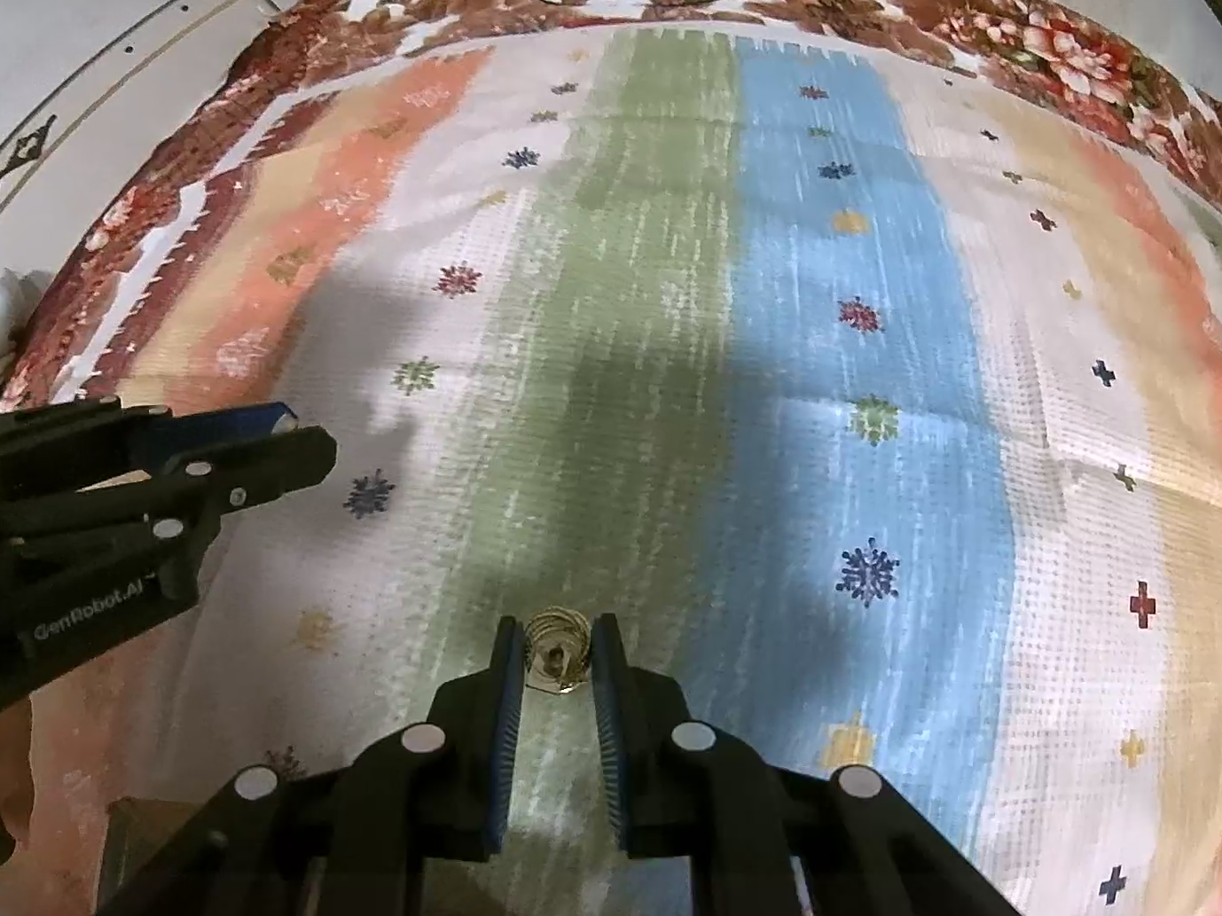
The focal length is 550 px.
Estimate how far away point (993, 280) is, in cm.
19.2
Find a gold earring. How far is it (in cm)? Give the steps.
Pixel: (557, 646)
Edges: (556, 693), (559, 606)
Span in pixels = sqrt((559 - 556)^2 + (693 - 606)^2) = 87 px
Actual span: about 2.1 cm
Depth = focal length * actual span / span in pixels = 550 * 2.1 / 87 = 13.3 cm
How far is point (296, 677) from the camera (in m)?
0.186
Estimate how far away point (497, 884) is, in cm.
14.6
